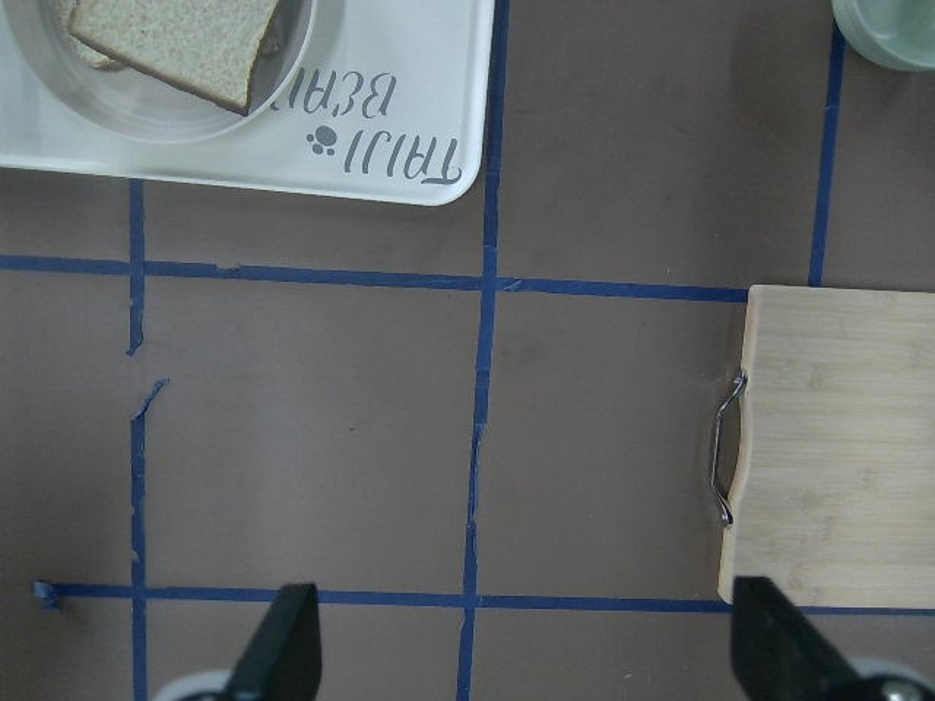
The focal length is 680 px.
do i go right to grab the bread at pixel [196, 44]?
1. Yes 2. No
2. No
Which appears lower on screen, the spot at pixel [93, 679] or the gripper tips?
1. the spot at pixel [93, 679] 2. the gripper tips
1. the spot at pixel [93, 679]
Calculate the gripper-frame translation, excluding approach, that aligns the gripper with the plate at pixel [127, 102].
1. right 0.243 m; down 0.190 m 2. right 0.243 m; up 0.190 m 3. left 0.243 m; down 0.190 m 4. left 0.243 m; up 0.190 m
4. left 0.243 m; up 0.190 m
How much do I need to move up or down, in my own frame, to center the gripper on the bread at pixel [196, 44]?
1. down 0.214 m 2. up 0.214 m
2. up 0.214 m
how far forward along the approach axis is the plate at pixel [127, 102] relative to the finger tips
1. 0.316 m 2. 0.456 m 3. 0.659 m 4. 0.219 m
1. 0.316 m
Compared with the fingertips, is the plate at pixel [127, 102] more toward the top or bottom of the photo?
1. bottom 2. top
2. top
